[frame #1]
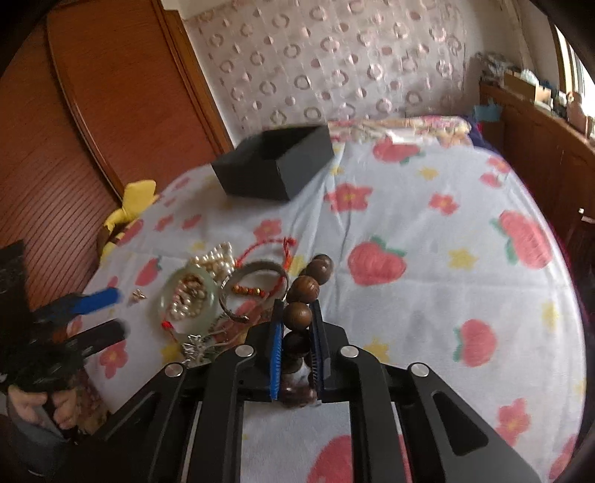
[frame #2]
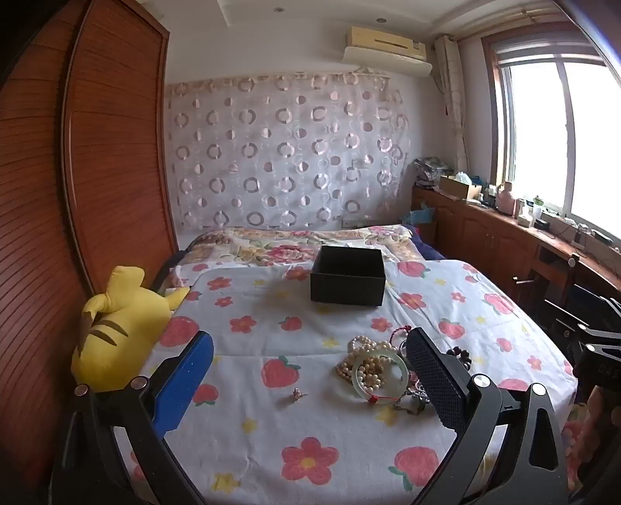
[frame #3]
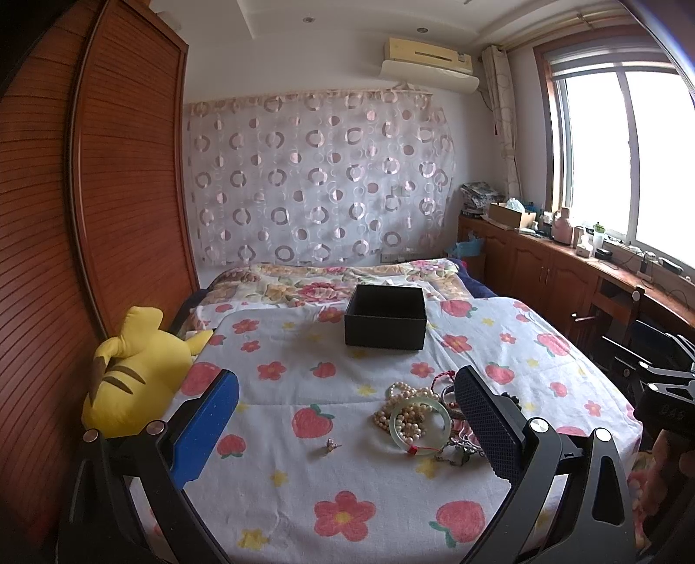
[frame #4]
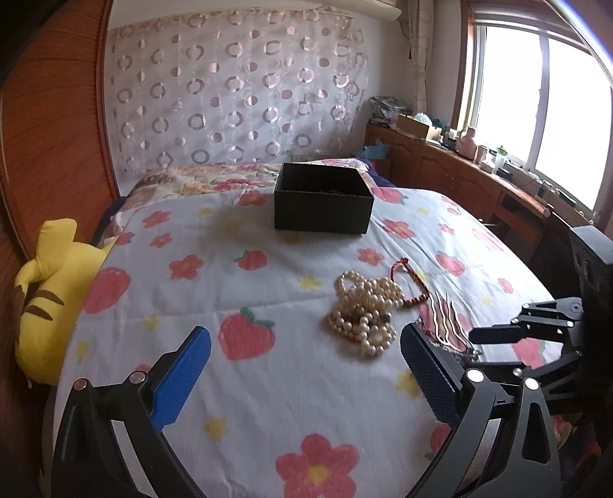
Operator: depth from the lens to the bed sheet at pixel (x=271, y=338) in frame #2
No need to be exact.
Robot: Roughly 0.3 m
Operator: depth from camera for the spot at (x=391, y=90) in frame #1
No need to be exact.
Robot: Roughly 1.5 m
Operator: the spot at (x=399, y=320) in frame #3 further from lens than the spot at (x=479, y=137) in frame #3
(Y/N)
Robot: N
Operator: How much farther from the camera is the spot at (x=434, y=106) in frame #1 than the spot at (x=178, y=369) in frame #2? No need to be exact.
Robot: 1.3 m
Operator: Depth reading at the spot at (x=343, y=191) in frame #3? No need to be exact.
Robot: Roughly 2.1 m
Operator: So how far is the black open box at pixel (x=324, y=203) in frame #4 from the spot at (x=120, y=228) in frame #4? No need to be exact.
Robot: Roughly 0.7 m
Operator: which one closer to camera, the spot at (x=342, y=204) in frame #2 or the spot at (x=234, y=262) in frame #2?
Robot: The spot at (x=234, y=262) in frame #2
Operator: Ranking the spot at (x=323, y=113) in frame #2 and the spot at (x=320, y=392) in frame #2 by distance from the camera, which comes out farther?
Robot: The spot at (x=323, y=113) in frame #2
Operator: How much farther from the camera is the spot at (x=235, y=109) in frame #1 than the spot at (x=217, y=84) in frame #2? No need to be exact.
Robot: 0.3 m
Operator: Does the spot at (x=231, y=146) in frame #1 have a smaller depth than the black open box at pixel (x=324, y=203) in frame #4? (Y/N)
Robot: N
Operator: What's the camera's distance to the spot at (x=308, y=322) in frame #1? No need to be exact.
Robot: Roughly 0.1 m
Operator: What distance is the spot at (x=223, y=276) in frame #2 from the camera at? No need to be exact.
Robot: Roughly 0.5 m
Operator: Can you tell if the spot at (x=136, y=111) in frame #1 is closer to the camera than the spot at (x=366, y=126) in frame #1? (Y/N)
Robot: Y
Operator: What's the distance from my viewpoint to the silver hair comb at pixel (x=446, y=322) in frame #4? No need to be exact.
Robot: Roughly 0.2 m
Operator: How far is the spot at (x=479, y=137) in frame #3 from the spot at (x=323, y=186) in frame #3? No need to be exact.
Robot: Roughly 1.6 m
